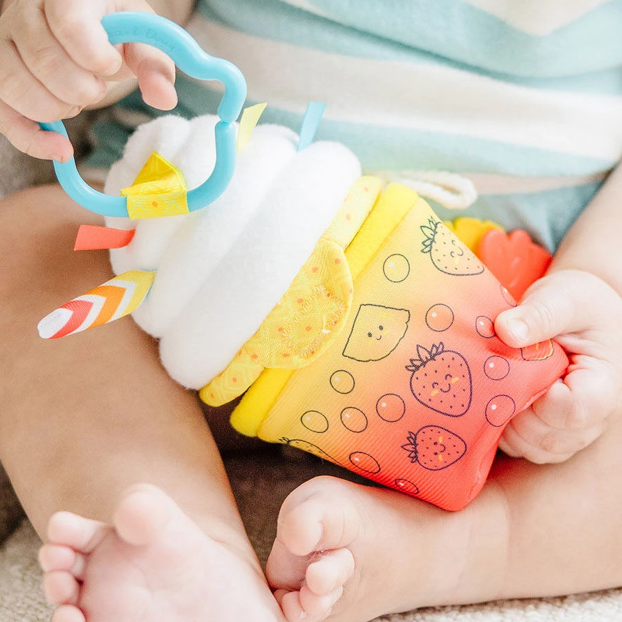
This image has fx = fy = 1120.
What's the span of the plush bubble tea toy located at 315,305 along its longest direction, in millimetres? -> Approx. 159 mm
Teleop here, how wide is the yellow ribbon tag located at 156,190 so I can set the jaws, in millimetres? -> Approx. 20 mm
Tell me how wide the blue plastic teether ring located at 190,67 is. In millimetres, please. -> Approx. 60 mm
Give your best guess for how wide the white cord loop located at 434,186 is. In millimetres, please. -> Approx. 12 mm
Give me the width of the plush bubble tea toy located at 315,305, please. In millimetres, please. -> Approx. 100 mm
